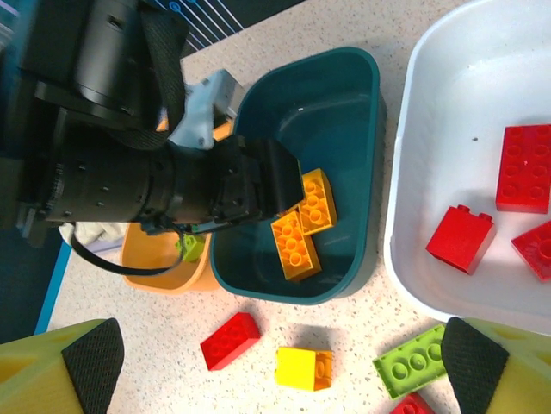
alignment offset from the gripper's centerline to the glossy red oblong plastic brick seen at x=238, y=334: 4.2cm left / 19.7cm down
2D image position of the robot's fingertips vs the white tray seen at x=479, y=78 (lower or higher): lower
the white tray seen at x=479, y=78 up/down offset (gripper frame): 4.6cm up
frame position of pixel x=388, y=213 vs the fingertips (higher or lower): higher
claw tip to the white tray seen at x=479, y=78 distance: 31.3cm
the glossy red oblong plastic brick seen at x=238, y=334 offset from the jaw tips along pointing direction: 18.8cm
